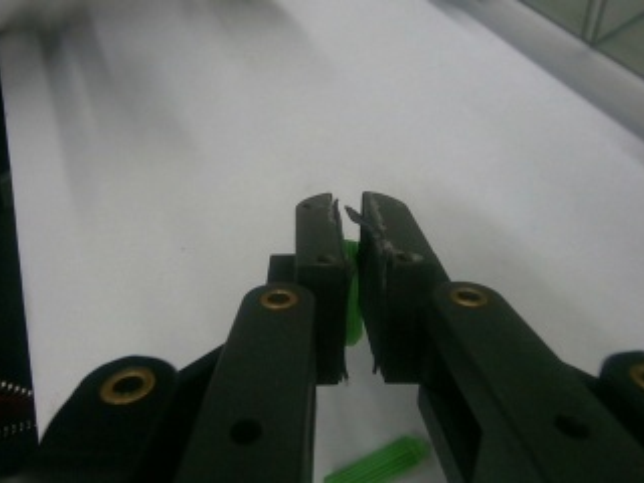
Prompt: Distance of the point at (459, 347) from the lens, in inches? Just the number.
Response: 2.5

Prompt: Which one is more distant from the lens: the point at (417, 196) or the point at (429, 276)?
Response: point at (417, 196)

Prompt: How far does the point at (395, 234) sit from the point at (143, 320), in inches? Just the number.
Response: 3.9

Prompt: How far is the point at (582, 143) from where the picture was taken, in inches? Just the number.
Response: 5.0

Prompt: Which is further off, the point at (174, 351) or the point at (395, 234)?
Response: point at (174, 351)

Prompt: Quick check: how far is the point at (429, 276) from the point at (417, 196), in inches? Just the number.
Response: 2.4

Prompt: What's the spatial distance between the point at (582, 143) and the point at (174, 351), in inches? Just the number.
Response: 5.4

